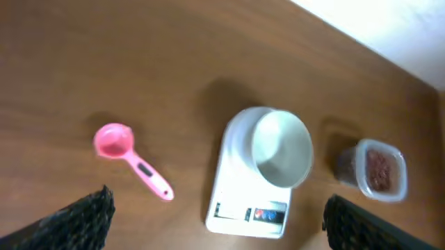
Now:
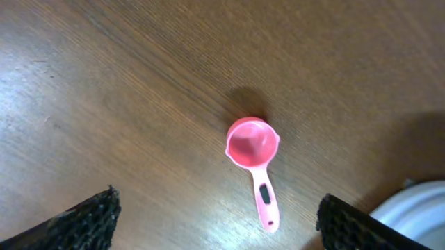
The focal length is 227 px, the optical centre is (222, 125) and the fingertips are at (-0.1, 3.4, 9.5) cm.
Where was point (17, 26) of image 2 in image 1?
out of view
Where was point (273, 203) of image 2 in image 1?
[156, 175]
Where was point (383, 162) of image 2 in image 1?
[206, 118]
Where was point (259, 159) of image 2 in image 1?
[125, 147]
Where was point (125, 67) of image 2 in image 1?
out of view
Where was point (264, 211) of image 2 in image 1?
[152, 183]
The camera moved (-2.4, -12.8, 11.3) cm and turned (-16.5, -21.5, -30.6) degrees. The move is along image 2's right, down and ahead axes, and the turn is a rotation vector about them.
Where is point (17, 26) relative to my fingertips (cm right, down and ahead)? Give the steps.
Match in image 1: out of view, so can't triangulate
Estimated depth ≈ 18.4 cm
Right of the camera ≈ -16.9 cm
Down from the camera ≈ -8.1 cm
From the fingertips = (right, down, depth) - fingertips = (-16.9, -8.1, 18.4) - (-0.1, 3.4, 9.5) = (-16.8, -11.5, 8.9) cm
Between the fingers? no
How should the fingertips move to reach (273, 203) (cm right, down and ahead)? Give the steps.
Match in image 1: (156, 175)
Lens distortion: small
Corrected for the turn = (156, 175) rotated by (16.5, 21.5, 30.6) degrees = (241, 94)
Shift in y = 94 - 203 = -109 px
Pixels from centre = 94 - 125 = -31 px
Depth = (focal length × move down - pixels from centre × move ahead) / shift = (227 × (-12.8) - (-31) × 11.3) / (-109) = (-2905.6 - (-350.3)) / (-109) = -2555.3 / (-109) = 23.4 cm
Right of the camera = (x - centre x) × depth / focal length = (273 - 222) × 23.4 / 227 = 5.3 cm
Down from the camera = (y - centre y) × depth / focal length = (203 - 125) × 23.4 / 227 = 8.0 cm
From the fingertips = (right, down, depth) - fingertips = (5.3, 8.0, 23.4) - (-0.1, 3.4, 9.5) = (5.4, 4.6, 13.9) cm
Between the fingers? no
